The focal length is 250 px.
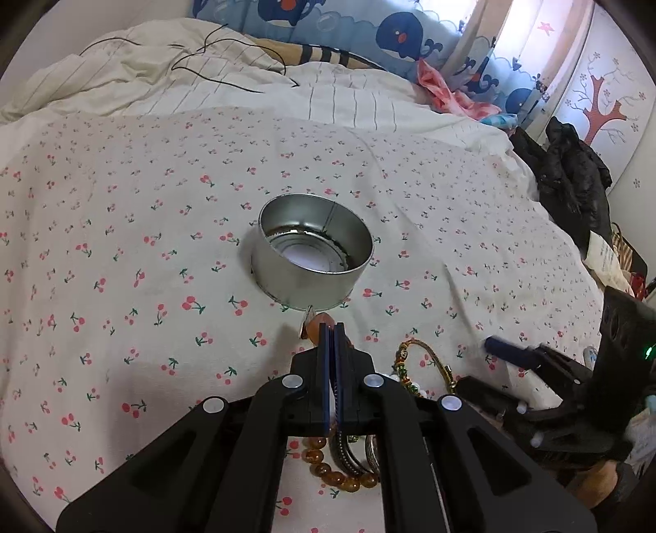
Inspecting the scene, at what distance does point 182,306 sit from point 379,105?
62.3 cm

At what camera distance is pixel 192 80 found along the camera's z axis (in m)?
0.45

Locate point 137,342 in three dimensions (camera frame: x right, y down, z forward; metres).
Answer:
(-0.139, 0.055, 0.142)

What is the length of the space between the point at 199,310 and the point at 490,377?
27.1cm

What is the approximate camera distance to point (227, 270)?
0.20 metres

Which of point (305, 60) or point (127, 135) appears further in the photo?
point (305, 60)

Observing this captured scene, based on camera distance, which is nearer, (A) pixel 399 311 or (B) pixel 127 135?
(A) pixel 399 311

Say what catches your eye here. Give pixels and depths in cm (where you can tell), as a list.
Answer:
- round metal tin (311, 250): 24.7 cm
- amber bead bracelet (340, 477)
- small silver tag (306, 317)
- bed (122, 245): 17.6 cm

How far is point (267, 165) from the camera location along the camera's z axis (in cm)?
31.3

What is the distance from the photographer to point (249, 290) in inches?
7.87

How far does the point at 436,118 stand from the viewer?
604 millimetres

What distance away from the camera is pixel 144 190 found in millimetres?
215

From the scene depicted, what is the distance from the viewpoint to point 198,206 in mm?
226

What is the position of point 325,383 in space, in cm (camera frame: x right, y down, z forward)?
(0.0, 3.9, 7.9)

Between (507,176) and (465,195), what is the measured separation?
1.115ft

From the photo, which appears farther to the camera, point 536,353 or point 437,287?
point 437,287

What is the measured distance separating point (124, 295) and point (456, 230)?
0.41 meters

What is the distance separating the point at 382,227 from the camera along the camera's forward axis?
0.30 meters
